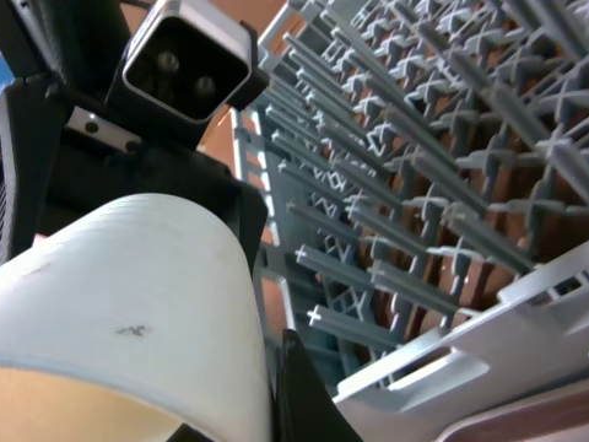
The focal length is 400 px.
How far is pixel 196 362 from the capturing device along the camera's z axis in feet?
0.199

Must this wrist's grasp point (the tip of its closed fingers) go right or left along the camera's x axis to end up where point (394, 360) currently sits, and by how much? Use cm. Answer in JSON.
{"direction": "right", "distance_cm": 5.5}

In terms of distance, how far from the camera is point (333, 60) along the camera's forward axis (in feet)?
1.736

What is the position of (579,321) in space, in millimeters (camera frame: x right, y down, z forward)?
(124, 44, 183)

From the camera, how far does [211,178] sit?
0.196m

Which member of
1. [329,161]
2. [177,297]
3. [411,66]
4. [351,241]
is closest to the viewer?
[177,297]

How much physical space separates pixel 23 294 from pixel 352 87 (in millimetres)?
445

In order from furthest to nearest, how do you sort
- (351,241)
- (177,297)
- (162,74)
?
(351,241), (162,74), (177,297)

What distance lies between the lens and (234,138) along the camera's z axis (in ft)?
1.544

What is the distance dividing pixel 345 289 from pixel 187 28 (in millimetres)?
271

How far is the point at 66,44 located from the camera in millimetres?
195

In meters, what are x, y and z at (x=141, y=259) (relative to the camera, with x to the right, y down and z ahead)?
(-0.032, 0.008, 0.080)

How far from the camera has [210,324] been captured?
0.239 feet

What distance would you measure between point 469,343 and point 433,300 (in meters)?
0.079

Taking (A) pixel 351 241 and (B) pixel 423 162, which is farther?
(A) pixel 351 241

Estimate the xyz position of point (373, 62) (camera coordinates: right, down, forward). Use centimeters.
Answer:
(8.2, -16.5, 42.0)

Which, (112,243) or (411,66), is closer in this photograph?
(112,243)

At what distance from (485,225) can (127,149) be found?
0.187 metres

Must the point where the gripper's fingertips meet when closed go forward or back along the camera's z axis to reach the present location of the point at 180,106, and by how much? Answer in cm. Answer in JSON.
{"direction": "forward", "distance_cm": 7.5}

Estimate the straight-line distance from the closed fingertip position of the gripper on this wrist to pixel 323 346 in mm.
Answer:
242

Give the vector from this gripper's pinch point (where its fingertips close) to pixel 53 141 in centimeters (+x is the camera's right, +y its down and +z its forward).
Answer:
(-8.1, -6.4, 4.5)

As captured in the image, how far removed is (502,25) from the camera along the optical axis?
1.168 feet

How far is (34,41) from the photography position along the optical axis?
19.7 centimetres

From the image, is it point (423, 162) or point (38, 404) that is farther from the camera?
point (423, 162)

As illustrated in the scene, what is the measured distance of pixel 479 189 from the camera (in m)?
0.308

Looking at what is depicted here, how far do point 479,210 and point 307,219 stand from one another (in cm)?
13.1

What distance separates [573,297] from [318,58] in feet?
1.371
